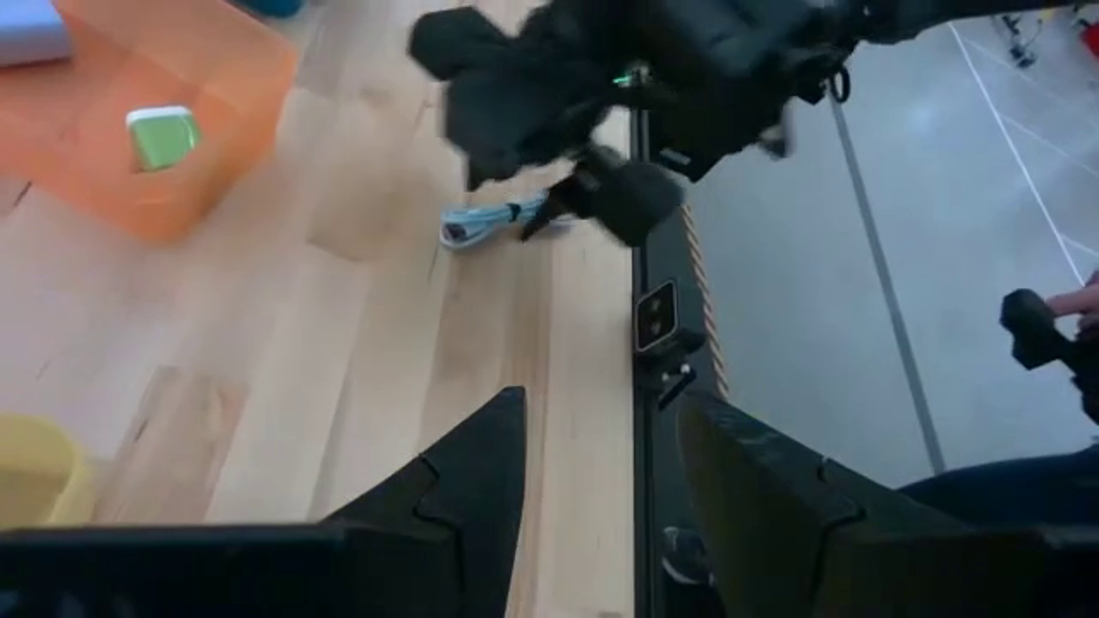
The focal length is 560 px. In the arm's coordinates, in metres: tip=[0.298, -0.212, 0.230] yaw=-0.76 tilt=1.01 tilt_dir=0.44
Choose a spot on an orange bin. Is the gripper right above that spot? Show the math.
Orange bin: pixel (169, 52)
Going straight down, the gripper lands at: (355, 560)
Error right in the image ≈ -0.170 m
Error up in the image ≈ 0.284 m
Image right, in the arm's axes = (cos(yaw), sin(yaw)) = (cos(-0.76), sin(-0.76)) = (0.725, -0.689)
Image up, in the arm's axes = (-sin(yaw), cos(yaw)) = (0.689, 0.725)
Move = error right × image right + error up × image up = -0.170 × (0.725, -0.689) + 0.284 × (0.689, 0.725) = (0.072, 0.323) m
New position = tip + move = (0.298, -0.212) + (0.072, 0.323) = (0.370, 0.111) m
Distance to move = √(0.072² + 0.323²) = 0.331 m
Lined up (within 0.02 m)? 0.331 ≥ 0.02, so no
